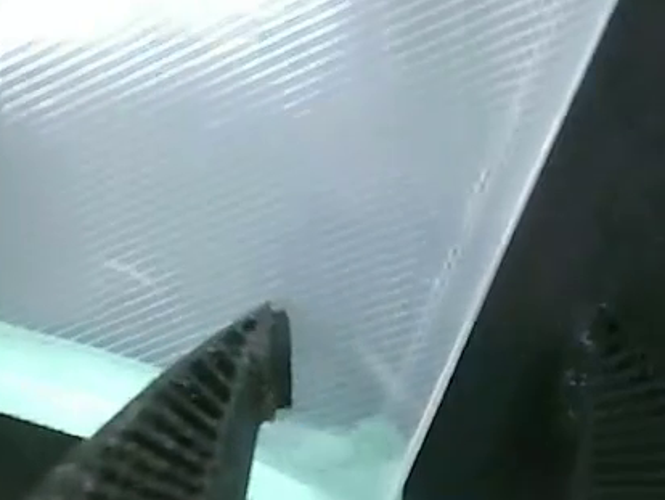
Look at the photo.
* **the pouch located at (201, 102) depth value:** 12.7 centimeters
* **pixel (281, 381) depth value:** 12.3 centimeters
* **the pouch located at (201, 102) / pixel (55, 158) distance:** 2.8 centimeters
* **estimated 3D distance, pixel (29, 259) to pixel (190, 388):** 4.9 centimeters
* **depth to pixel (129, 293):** 13.7 centimeters
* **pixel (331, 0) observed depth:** 12.1 centimeters
